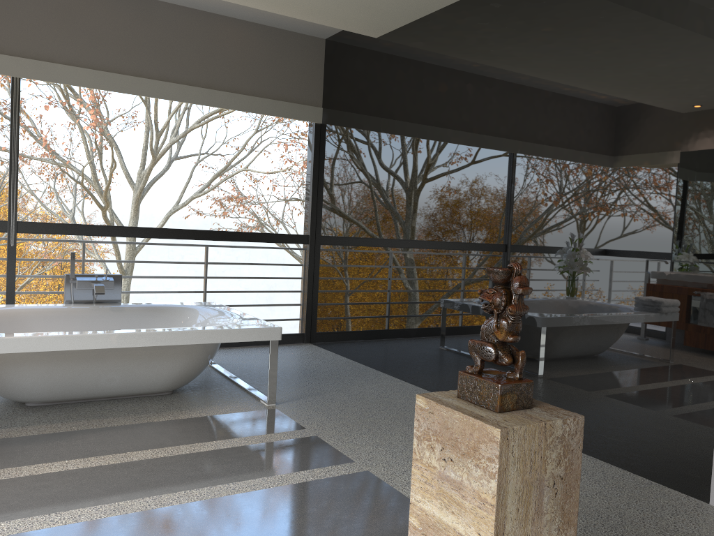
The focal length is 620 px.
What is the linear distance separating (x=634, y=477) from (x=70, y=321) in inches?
145

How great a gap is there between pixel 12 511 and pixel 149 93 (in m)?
3.74

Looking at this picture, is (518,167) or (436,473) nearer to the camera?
(436,473)

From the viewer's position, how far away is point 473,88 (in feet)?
13.7

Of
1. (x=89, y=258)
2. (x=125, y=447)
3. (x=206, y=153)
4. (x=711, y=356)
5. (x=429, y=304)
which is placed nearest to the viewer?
(x=711, y=356)

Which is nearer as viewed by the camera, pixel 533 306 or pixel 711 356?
pixel 711 356

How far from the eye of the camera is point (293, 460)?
119 inches

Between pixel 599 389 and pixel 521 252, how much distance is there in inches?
36.6

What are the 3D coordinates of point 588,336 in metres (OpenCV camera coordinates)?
(1.25, 0.40, 3.34)

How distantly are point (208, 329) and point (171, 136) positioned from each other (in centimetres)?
1509

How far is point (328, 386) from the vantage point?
4.52m

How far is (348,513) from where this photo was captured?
2491 millimetres

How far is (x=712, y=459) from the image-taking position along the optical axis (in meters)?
2.76

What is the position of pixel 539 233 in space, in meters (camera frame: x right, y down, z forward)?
(1.08, -0.17, 3.65)

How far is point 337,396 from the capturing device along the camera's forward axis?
4246 mm

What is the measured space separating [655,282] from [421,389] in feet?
6.66

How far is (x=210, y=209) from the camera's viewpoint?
7.39 m

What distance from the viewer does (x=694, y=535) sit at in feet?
8.04

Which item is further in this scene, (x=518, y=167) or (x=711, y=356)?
(x=518, y=167)

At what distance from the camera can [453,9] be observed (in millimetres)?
4371

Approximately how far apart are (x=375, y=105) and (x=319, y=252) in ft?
5.15

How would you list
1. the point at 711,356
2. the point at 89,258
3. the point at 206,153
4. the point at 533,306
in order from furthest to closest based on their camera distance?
1. the point at 206,153
2. the point at 89,258
3. the point at 533,306
4. the point at 711,356

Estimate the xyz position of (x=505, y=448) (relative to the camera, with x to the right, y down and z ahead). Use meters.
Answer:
(0.34, 0.43, 1.42)
